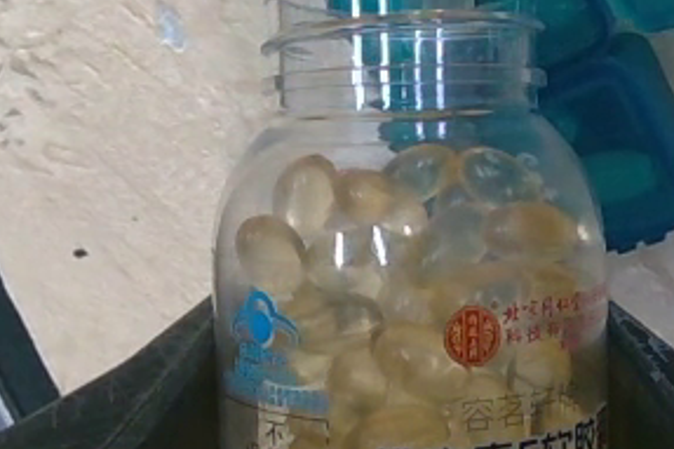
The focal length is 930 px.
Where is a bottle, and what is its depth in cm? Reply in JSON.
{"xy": [412, 287], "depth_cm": 9.9}
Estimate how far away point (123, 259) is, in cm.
20.4
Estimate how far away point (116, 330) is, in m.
0.21
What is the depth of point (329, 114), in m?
0.11
